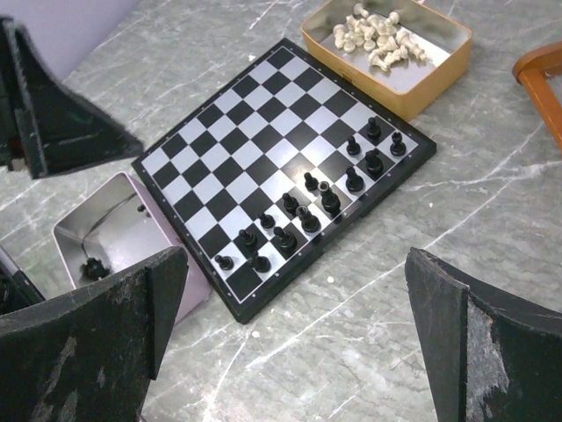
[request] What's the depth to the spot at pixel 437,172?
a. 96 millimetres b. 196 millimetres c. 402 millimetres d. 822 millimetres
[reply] c
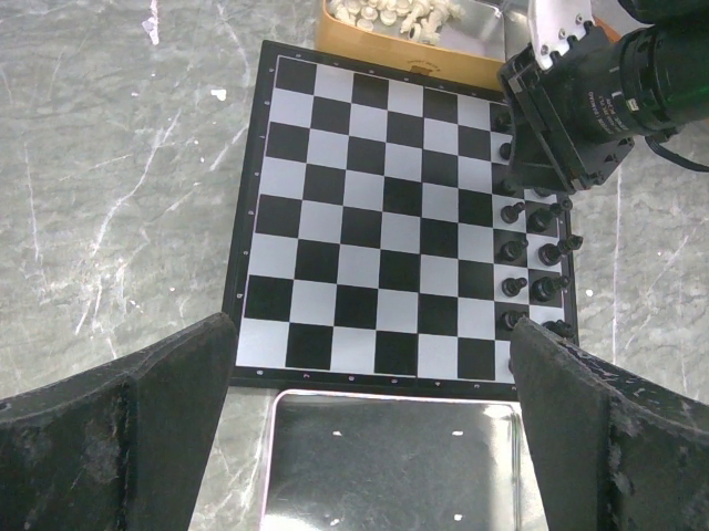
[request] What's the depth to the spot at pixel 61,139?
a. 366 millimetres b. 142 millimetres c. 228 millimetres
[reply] a
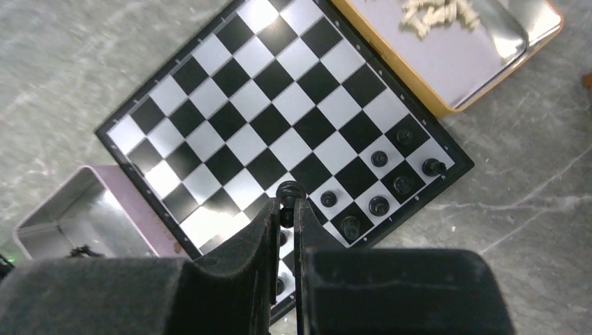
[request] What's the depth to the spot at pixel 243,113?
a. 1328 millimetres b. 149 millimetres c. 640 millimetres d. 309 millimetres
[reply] d
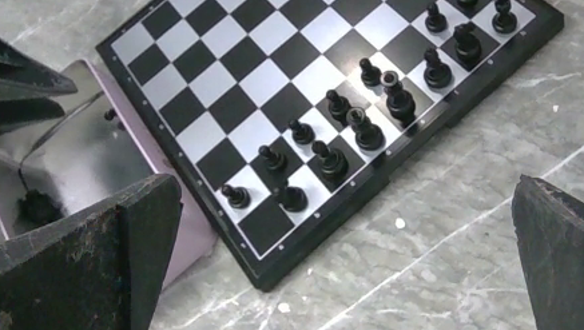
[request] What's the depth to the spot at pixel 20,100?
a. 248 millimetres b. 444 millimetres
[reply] b
